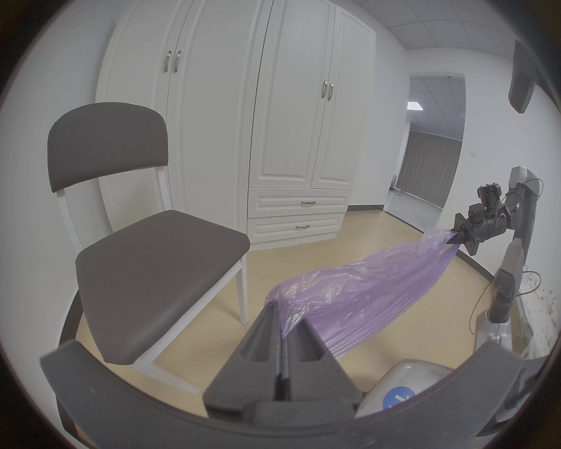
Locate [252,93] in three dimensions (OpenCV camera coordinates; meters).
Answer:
(-0.128, -0.614, 0.562)

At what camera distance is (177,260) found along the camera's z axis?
10.64 inches

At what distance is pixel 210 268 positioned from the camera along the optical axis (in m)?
0.271

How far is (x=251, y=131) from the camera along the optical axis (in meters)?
0.651

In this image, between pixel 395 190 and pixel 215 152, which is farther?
pixel 395 190

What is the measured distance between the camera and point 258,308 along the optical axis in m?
0.648

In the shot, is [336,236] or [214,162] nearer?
[214,162]

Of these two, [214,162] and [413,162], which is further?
[413,162]

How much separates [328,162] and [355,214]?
4.332 feet

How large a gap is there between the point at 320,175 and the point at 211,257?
842 mm

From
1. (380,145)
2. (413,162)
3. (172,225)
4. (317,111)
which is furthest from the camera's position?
(413,162)

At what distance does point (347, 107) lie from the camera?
2.477 feet

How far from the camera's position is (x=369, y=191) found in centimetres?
203.2

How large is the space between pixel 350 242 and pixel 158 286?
135.8 cm

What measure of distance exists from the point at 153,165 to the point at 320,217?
3.337ft

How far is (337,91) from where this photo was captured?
68.3 cm

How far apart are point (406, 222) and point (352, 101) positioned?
212.9 cm

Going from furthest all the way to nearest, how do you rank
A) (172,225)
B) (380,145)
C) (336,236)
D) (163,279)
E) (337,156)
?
1. (380,145)
2. (336,236)
3. (337,156)
4. (172,225)
5. (163,279)

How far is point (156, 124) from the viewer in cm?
34.2

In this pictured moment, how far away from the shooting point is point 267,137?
0.698m

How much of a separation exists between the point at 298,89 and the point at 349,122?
40.4cm

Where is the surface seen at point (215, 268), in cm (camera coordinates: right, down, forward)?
(-12.6, 8.4, 27.7)

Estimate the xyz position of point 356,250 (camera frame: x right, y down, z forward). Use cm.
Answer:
(63.7, 20.9, 117.5)
